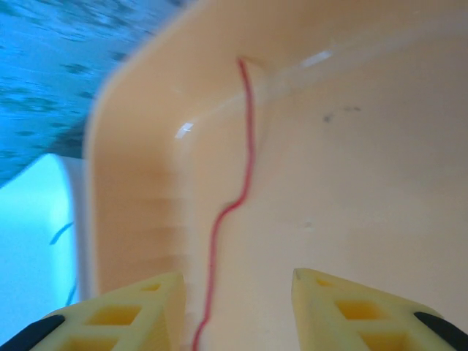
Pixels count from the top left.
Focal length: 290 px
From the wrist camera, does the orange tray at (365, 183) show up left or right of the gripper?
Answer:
It's right for the orange tray at (365, 183).
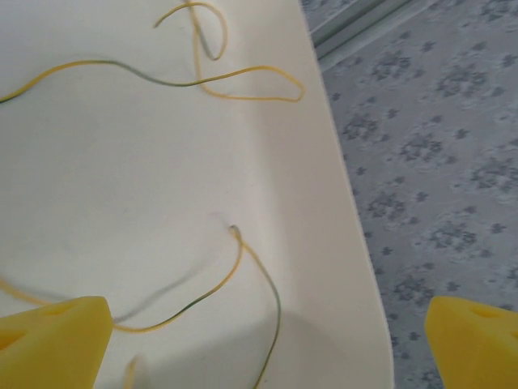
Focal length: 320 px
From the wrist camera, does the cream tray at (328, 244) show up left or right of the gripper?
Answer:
It's right for the cream tray at (328, 244).
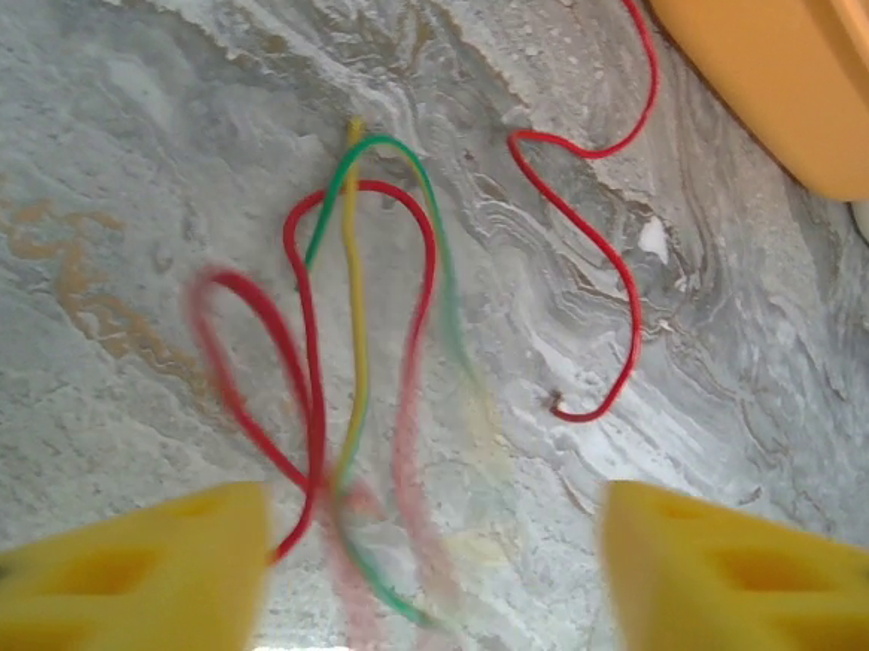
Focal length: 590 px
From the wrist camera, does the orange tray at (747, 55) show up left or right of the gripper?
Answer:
It's right for the orange tray at (747, 55).
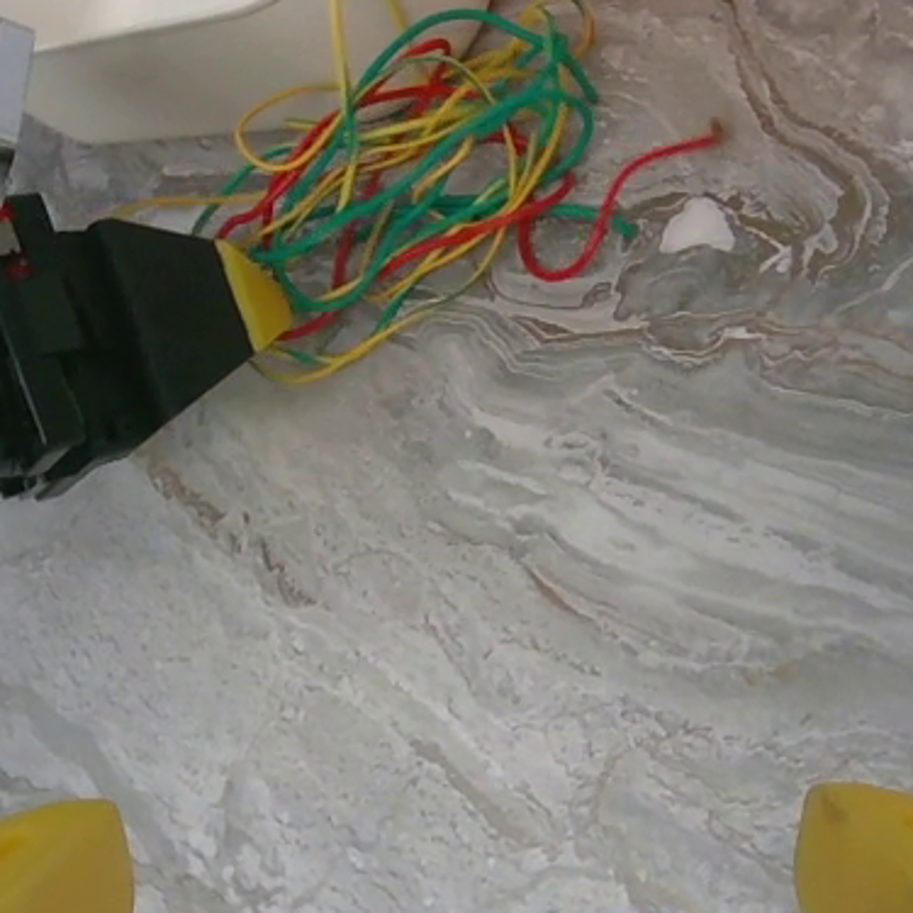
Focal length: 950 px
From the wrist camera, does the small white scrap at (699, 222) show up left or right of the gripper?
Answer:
It's right for the small white scrap at (699, 222).
